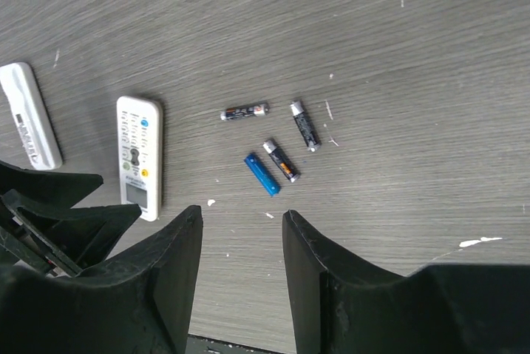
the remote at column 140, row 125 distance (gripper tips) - 0.201 meters.
